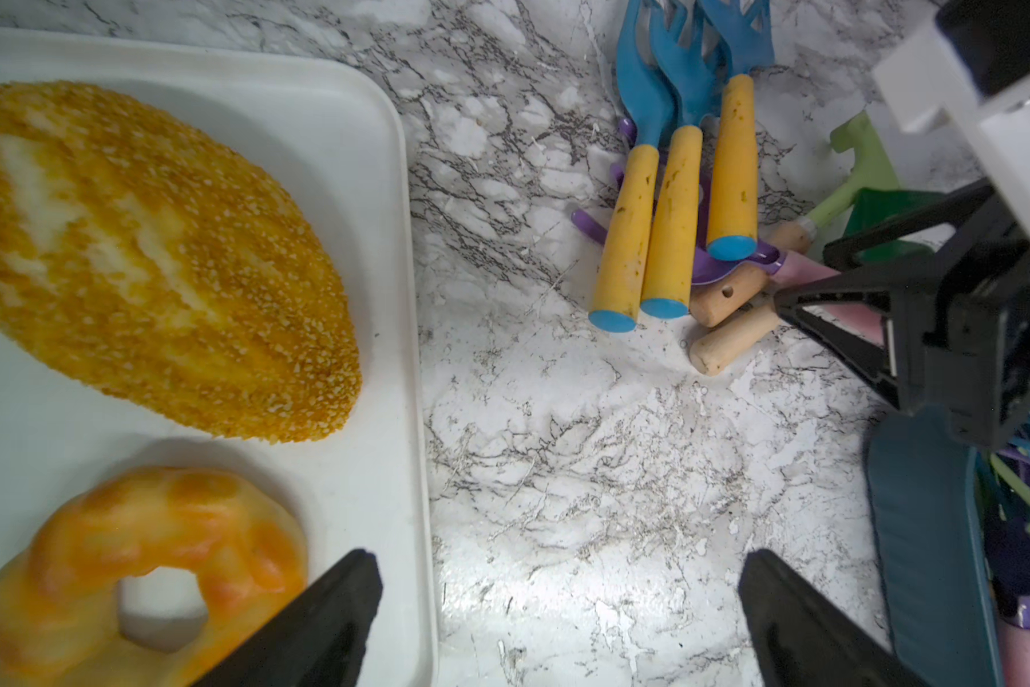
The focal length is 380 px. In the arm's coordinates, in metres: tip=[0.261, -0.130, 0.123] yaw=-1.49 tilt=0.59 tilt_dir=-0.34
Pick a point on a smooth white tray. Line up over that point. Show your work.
Smooth white tray: at (302, 115)
Spot straight below the gripper: (494, 464)
Offset right in the picture ≈ -0.097 m
Offset up in the picture ≈ 0.164 m
Picture right, in the arm's axes = (cos(yaw), sin(yaw)) = (cos(-1.49), sin(-1.49)) = (0.081, -0.997)
Picture up, in the arm's axes = (-sin(yaw), cos(yaw)) = (0.997, 0.081)
Move = offset right × picture right + offset up × picture up = -0.097 × (0.081, -0.997) + 0.164 × (0.997, 0.081) = (0.156, 0.110) m
Target = tip + move = (0.261, -0.130) + (0.156, 0.110) = (0.417, -0.020) m
Distance to move = √(0.156² + 0.110²) = 0.191 m
Lined up to begin with (within 0.02 m)? 0.191 ≥ 0.02, so no
